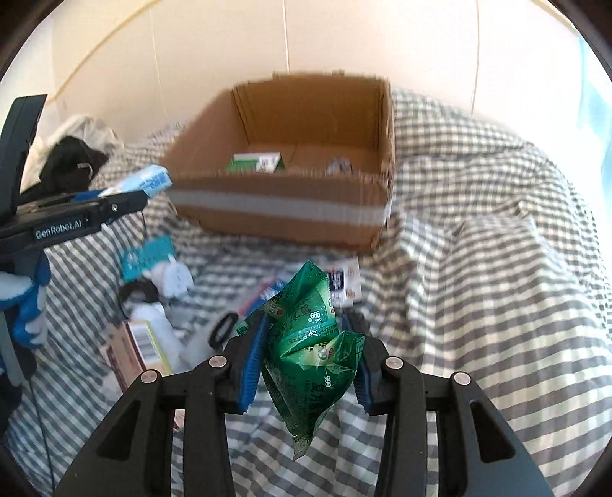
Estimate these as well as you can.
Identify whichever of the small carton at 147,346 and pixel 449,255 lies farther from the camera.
pixel 449,255

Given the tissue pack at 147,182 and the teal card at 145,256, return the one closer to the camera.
the tissue pack

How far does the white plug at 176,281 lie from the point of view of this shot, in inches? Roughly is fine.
approx. 11 inches

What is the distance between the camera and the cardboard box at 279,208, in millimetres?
approx. 237 millimetres

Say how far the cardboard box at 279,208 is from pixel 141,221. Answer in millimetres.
approx. 312 millimetres

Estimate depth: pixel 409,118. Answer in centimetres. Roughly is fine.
approx. 32 centimetres

